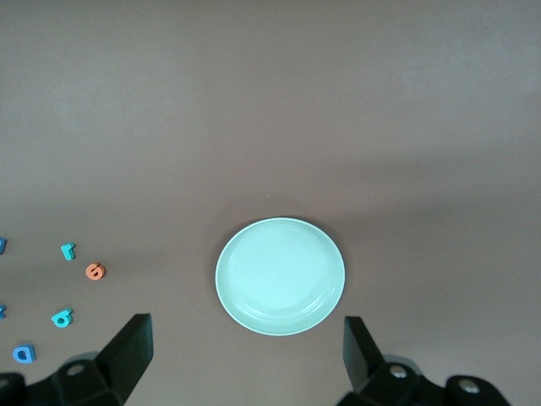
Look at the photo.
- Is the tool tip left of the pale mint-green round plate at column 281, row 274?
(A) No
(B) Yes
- (B) Yes
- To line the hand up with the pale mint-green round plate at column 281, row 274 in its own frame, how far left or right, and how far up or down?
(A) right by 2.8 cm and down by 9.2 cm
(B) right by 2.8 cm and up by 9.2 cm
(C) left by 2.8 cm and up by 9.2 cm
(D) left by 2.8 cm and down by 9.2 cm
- (A) right by 2.8 cm and down by 9.2 cm
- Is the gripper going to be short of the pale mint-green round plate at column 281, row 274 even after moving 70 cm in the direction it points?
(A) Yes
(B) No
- (B) No
